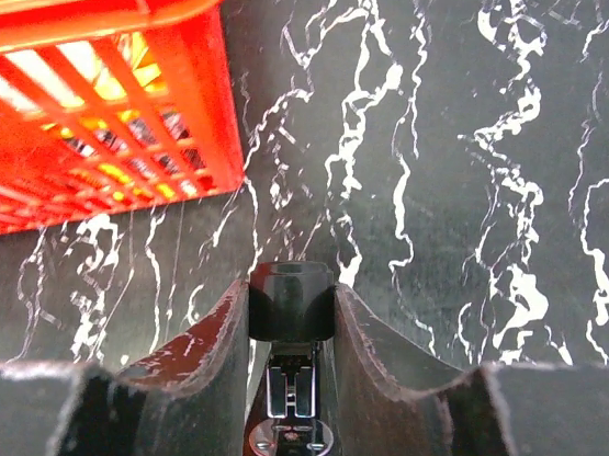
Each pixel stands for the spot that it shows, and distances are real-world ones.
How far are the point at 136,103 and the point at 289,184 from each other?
17.2 cm

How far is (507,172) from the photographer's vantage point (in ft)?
1.060

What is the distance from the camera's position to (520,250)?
30.9cm

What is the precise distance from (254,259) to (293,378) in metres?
0.199

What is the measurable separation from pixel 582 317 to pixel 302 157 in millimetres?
229

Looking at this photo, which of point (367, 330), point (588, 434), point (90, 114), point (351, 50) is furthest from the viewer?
point (351, 50)

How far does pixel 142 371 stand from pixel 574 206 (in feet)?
1.092

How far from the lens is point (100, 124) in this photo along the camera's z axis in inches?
7.38

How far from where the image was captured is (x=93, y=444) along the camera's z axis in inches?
1.16

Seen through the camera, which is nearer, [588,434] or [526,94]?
[588,434]

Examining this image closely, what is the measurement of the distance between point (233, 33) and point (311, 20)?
65mm

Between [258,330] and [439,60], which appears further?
[439,60]

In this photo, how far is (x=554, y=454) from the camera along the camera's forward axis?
0.030 m

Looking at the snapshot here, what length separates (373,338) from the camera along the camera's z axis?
94 mm

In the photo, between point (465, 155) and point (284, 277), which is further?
point (465, 155)

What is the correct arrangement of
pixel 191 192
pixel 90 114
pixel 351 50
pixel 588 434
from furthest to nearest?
pixel 351 50, pixel 191 192, pixel 90 114, pixel 588 434

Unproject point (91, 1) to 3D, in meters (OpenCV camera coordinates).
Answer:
(-0.053, -0.056, 0.106)

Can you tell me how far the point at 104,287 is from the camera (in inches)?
12.19

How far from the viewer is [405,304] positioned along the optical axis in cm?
30.2

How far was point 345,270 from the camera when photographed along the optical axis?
308 mm

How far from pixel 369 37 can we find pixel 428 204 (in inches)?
5.77

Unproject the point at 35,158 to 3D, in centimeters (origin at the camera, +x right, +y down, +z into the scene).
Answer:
(-12.0, -3.1, 18.9)

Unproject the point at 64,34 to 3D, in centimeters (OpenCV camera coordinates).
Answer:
(-6.3, -5.1, 11.2)
